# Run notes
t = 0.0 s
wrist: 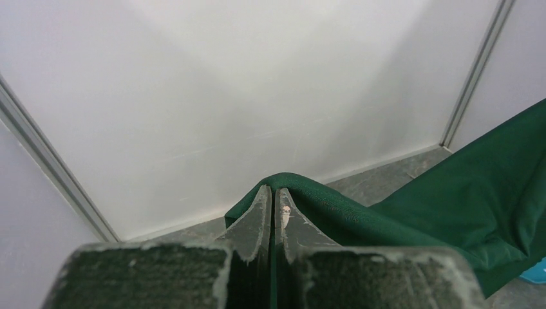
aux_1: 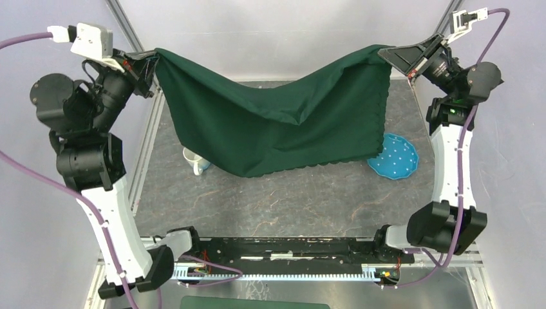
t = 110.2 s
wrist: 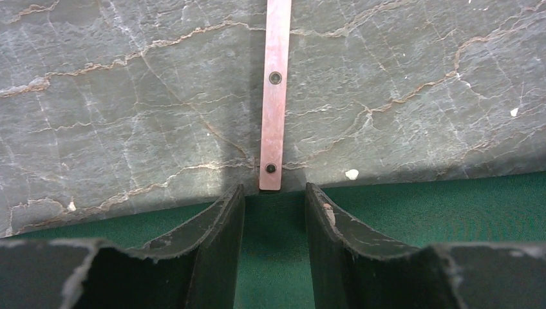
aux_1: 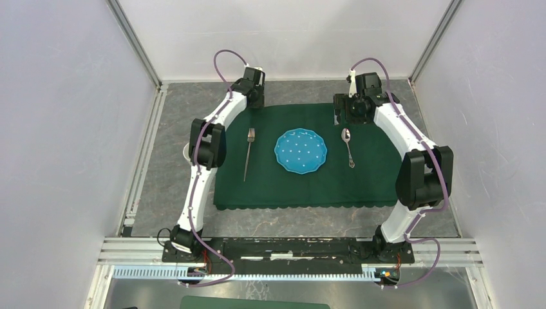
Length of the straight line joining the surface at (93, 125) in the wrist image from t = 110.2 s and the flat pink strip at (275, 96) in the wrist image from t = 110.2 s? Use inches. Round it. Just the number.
4

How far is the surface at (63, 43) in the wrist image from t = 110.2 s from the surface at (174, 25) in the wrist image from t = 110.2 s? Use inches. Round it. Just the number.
2

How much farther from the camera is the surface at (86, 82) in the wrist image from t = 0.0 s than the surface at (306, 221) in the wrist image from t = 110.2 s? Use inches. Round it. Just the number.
16

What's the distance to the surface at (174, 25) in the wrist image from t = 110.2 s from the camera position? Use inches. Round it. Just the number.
6

